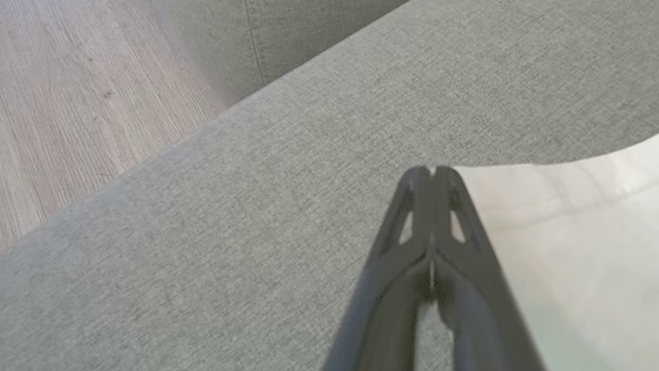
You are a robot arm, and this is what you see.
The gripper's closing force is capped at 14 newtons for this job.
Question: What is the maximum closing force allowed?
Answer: The closing force is capped at 14 newtons.

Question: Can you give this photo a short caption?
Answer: Gripper above a sofa

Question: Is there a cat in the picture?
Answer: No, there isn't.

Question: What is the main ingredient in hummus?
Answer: Chickpeas

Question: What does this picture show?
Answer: A dark gripper is pointed at grey upholstered furniture with a piece of white material lying on it, and a wood-look floor shows in the corner.

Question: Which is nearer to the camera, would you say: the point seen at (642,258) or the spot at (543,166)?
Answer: point seen at (642,258)

